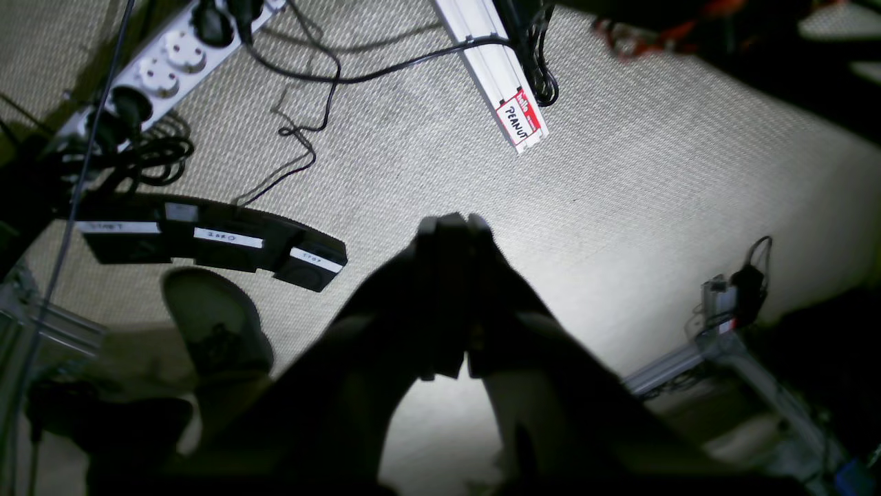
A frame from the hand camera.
- Which is the closer of the two, the white power strip located at (497, 67) or the shoe located at (212, 308)?
(A) the white power strip
(B) the shoe
- (A) the white power strip
- What is the length of the shoe located at (212, 308) at its widest or tallest, whichever is longer?
(A) 6.2 in
(B) 9.3 in
- (B) 9.3 in
- Depth reading at the label located at (209, 235)?
(A) 48.8 in
(B) 13.2 in
(C) 25.3 in
(D) 6.8 in
- (C) 25.3 in
